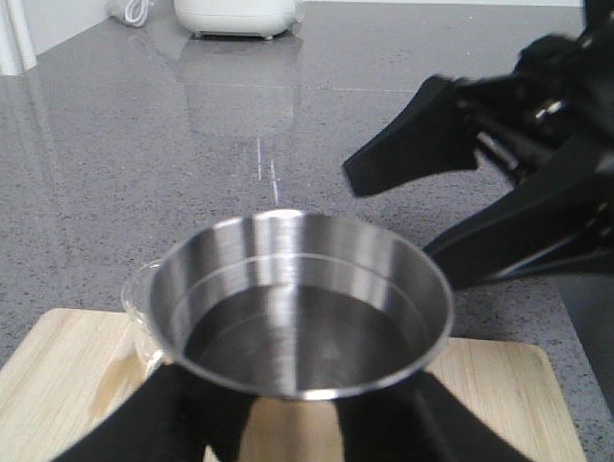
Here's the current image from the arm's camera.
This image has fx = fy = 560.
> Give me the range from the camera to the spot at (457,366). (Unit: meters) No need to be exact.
~0.29 meters
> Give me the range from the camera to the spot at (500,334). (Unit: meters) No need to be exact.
~0.34 meters
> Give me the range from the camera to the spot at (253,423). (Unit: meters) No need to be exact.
~0.08 meters
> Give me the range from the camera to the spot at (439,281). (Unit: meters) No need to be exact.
~0.09 meters
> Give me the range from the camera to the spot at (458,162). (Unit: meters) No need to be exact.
~0.30 meters
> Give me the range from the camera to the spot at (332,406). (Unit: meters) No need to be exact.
~0.07 meters
